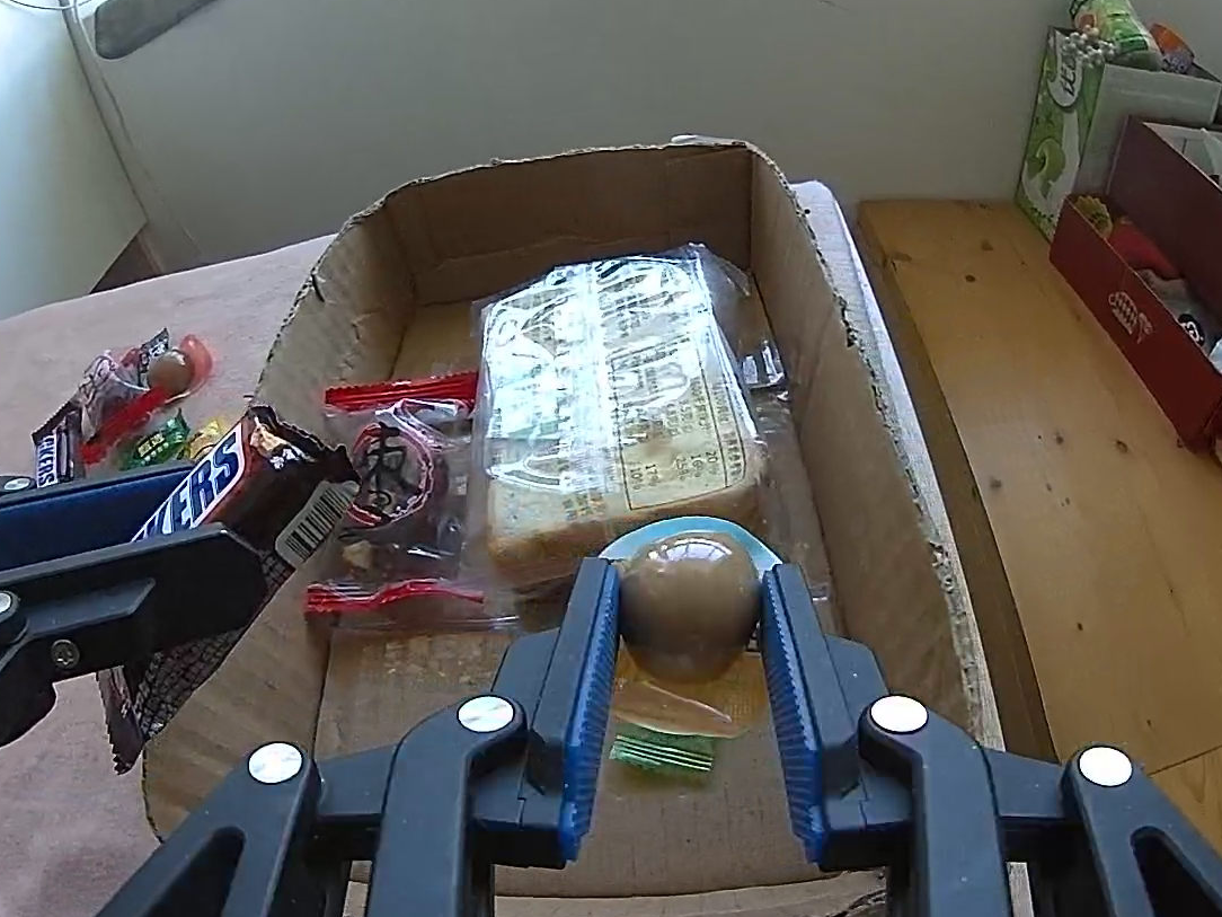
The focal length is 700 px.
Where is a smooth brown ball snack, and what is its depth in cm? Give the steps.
Pixel: (687, 588)
Edge pixels: (689, 531), (689, 680)
Size in the image = 680 - 531 = 149 px
True size ~ 2.6 cm
Distance from the camera = focal length * true size / size in the image = 700 * 2.6 / 149 = 12.2 cm
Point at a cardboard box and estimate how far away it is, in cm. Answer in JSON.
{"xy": [1081, 98], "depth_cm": 60.1}
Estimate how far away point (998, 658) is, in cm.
44.7
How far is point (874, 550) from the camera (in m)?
0.162
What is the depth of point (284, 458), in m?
0.106
